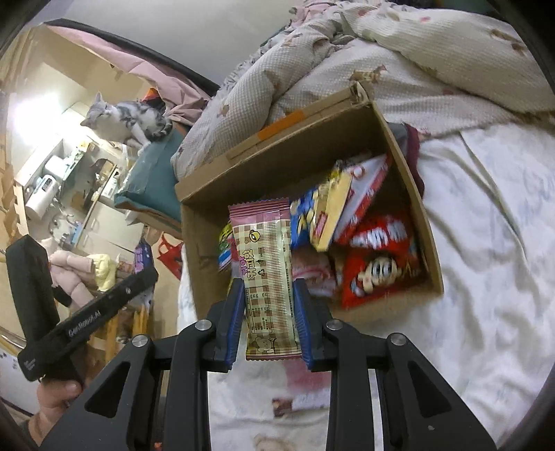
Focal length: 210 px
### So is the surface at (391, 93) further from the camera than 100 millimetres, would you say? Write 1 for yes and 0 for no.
1

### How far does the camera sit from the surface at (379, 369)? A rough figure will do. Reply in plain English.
61 millimetres.

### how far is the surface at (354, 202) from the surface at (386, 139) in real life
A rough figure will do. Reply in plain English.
Around 69 millimetres, point to point.

